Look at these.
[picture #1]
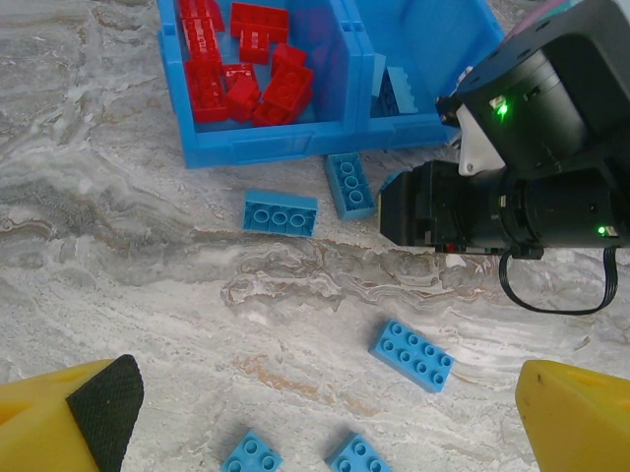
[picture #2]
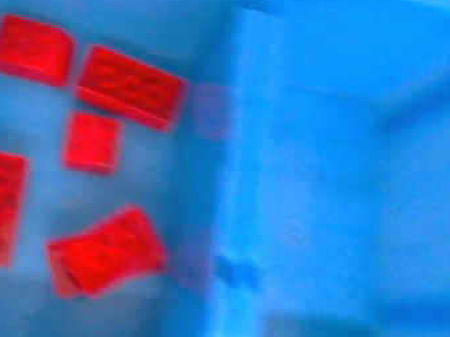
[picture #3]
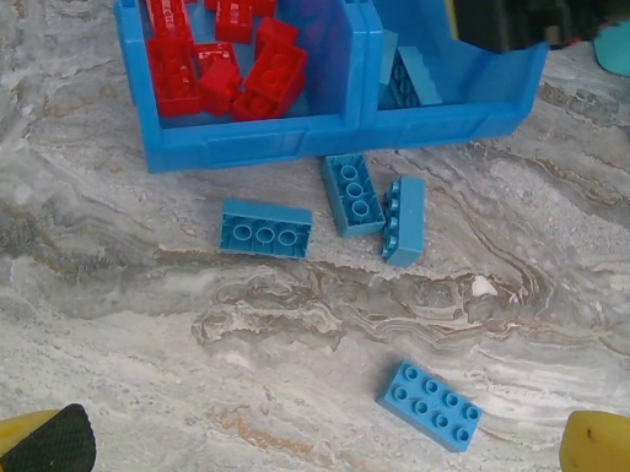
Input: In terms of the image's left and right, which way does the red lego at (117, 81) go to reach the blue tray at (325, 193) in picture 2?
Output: right
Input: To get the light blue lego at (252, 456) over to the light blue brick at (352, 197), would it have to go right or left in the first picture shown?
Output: right
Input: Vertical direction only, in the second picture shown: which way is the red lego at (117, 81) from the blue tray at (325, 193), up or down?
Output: up
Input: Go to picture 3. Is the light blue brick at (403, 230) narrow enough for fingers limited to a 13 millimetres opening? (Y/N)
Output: N.
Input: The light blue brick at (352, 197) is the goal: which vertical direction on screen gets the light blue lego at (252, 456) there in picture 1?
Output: up
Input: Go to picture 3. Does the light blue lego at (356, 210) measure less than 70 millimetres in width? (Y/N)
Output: Y.
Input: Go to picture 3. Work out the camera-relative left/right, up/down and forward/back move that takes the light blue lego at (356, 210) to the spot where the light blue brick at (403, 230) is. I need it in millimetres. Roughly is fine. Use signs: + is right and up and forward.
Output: 33, -17, -19
